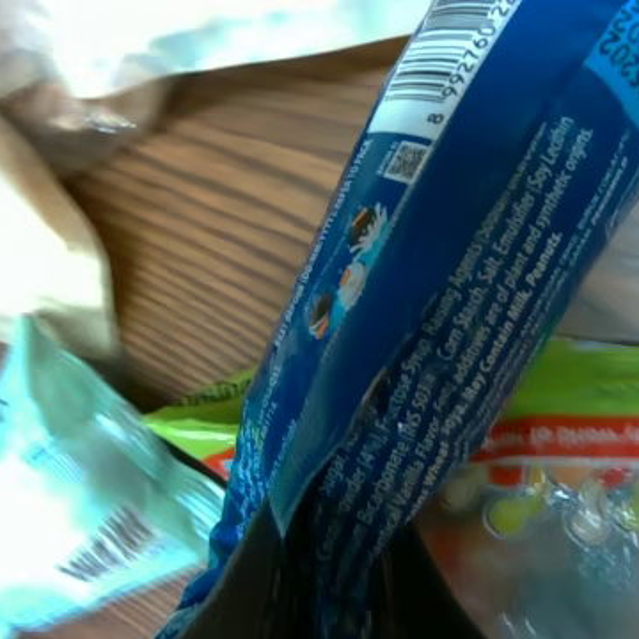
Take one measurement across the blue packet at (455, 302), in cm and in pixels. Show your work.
True size ~ 3.8 cm
Endpoints: (326, 216), (534, 356)
Apparent size = sqrt((534 - 326)**2 + (356 - 216)**2) = 251 px
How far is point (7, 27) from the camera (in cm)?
12.6
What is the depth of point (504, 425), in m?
0.13
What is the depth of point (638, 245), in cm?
12.6
